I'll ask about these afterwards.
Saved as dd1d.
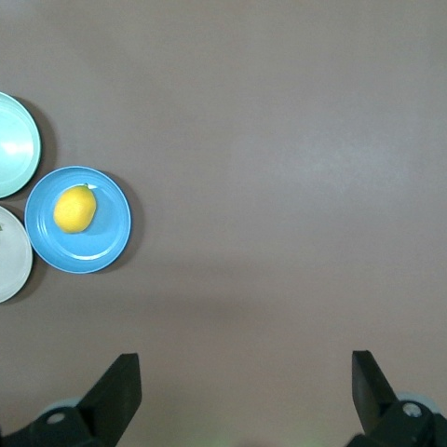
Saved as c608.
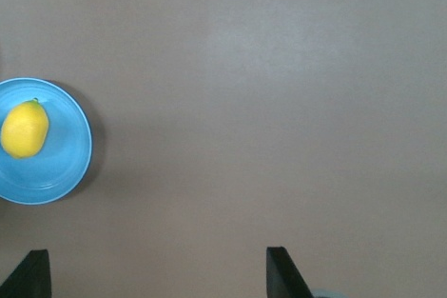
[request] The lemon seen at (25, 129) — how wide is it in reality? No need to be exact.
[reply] 0.08 m
